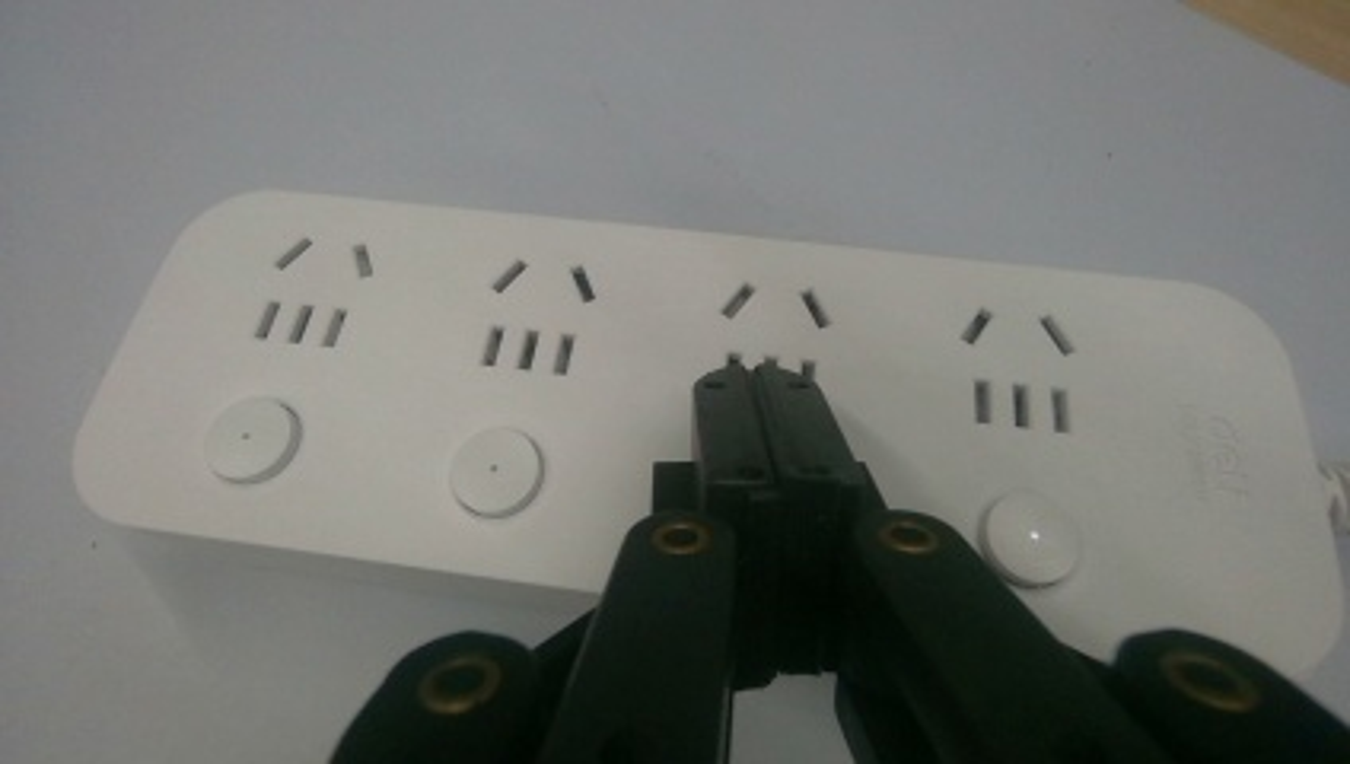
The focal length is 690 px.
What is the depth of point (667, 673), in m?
0.053
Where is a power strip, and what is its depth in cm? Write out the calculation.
Location: (396, 393)
Edge pixels: (117, 360), (1323, 490)
Size in the image = sqrt((1323 - 117)^2 + (490 - 360)^2) = 1213 px
True size: about 20.2 cm
Depth = focal length * true size / size in the image = 690 * 20.2 / 1213 = 11.5 cm
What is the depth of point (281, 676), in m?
0.129
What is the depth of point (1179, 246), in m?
0.165
